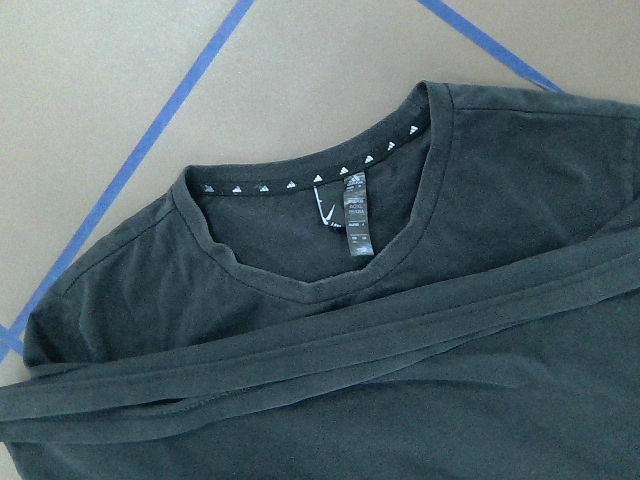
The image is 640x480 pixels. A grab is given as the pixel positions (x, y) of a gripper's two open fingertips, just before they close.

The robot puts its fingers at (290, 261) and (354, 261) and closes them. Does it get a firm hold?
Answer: No

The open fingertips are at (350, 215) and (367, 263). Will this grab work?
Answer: No

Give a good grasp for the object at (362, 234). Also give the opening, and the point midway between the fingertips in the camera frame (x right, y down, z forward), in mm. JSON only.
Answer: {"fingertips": [[321, 242], [396, 219]], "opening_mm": 54, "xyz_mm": [26, -5, 322]}

